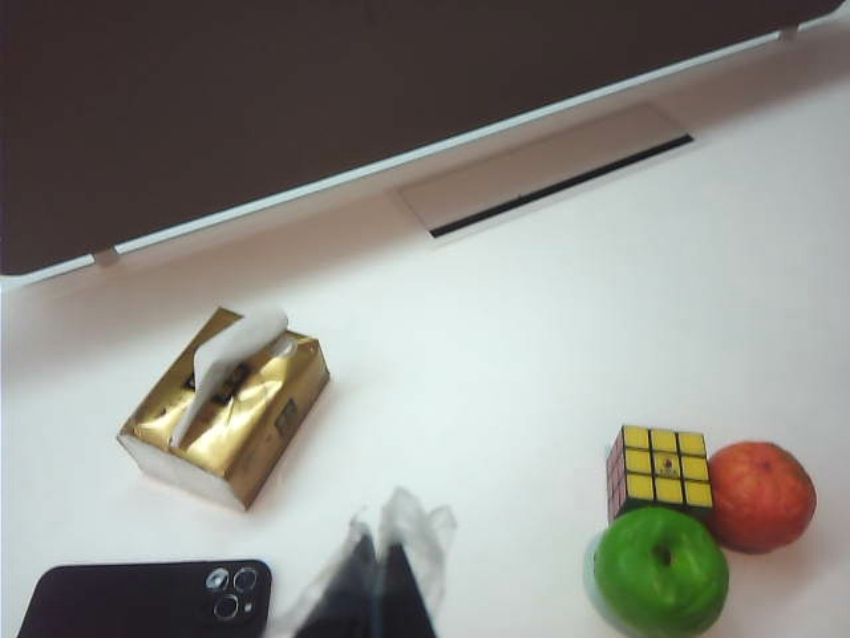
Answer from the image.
> Does the left half of the photo contain less or more of the tissue pack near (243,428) than the right half? Return JSON.
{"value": "more"}
> If the image were cropped to keep only x >= width / 2, would the tissue pack be cut out? Return JSON.
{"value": "yes"}
> Without any mirroring error, which side of the gripper does the phone show up on in the camera image, right or left? Return JSON.
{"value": "left"}
